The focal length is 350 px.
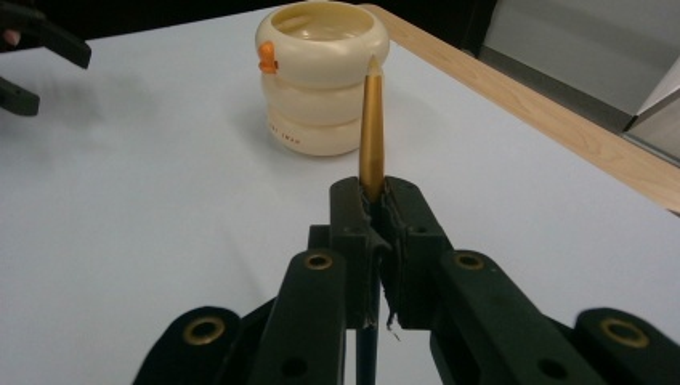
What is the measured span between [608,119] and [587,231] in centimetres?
160.4

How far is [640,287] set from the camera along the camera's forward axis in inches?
8.77

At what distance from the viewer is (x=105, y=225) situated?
246 millimetres

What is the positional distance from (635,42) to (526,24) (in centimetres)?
45.5

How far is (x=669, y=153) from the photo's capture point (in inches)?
52.89

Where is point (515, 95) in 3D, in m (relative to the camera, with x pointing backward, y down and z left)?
(-0.420, -0.119, -0.215)

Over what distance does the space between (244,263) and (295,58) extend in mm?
141

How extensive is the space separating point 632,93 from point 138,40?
181.0 cm

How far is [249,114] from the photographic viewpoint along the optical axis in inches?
13.47

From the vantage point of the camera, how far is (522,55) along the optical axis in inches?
68.34

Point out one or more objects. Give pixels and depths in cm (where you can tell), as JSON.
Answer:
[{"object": "cup", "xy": [321, 76], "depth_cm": 24.2}, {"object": "pencil", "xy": [371, 127]}]

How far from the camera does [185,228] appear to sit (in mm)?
246

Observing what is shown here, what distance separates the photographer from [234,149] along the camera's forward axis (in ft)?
1.002

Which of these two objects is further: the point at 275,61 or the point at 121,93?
the point at 121,93

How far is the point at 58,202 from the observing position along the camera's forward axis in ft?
0.849

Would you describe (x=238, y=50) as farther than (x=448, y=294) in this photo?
Yes

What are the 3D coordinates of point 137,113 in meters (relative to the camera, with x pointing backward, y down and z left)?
(-0.338, -0.079, 0.197)
